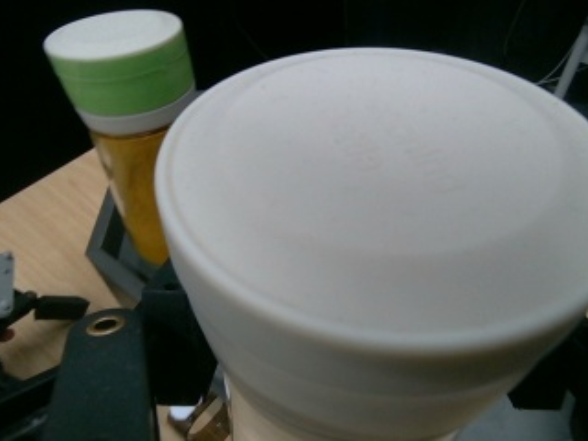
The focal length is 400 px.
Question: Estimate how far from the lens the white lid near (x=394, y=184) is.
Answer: Roughly 0.059 meters.

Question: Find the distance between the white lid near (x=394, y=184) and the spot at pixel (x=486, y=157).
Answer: Roughly 0.016 meters.

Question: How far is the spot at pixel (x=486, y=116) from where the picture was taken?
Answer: Roughly 0.067 meters.

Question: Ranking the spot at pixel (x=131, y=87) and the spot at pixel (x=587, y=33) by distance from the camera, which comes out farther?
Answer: The spot at pixel (x=587, y=33).

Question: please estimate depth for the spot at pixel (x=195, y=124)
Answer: Roughly 0.068 meters.

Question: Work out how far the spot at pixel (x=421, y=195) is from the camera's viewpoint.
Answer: Roughly 0.057 meters.

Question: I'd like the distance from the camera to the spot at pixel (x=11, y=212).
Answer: Roughly 0.460 meters.

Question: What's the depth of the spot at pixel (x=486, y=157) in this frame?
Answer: Roughly 0.061 meters.

